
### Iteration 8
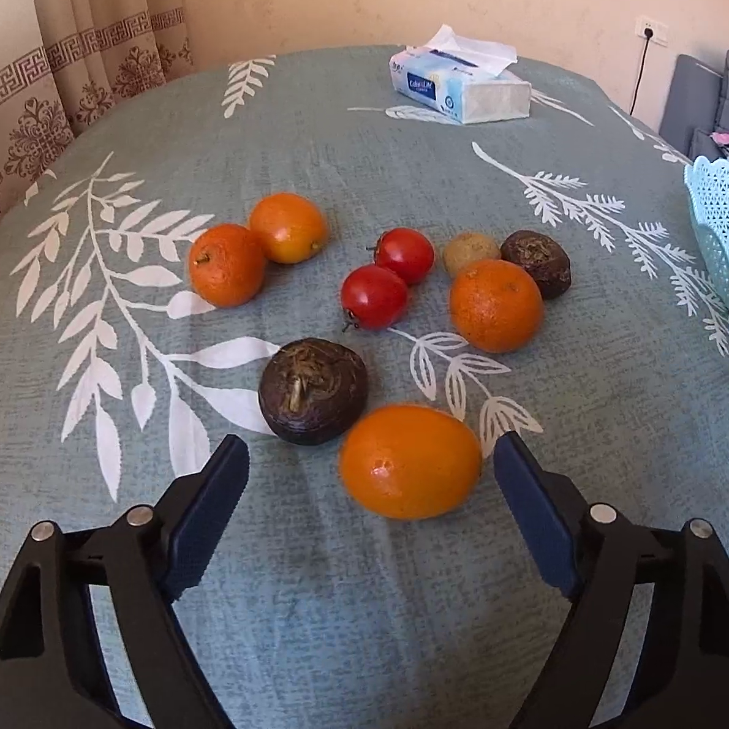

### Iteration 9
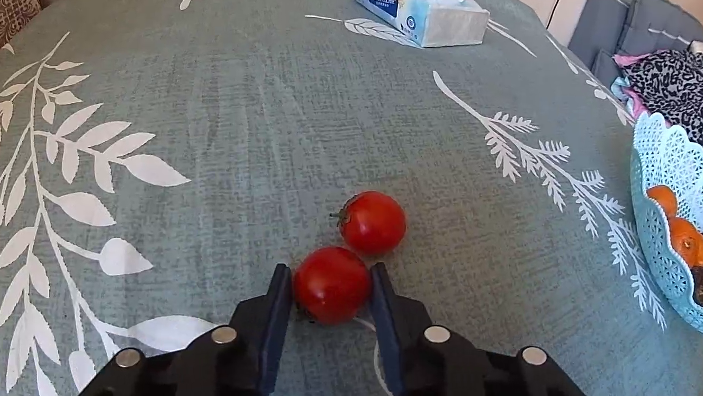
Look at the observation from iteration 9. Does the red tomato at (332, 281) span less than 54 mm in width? yes
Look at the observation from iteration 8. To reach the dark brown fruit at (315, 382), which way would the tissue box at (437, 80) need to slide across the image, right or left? left
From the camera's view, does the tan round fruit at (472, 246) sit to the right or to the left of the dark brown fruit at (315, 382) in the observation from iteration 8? right
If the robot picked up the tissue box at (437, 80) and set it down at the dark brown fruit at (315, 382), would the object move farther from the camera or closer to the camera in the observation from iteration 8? closer
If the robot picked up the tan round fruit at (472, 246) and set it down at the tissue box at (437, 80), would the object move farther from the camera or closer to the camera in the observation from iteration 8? farther
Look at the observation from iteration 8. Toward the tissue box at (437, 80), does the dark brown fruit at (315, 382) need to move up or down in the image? up
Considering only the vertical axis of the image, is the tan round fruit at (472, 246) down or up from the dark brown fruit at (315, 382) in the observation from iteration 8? up
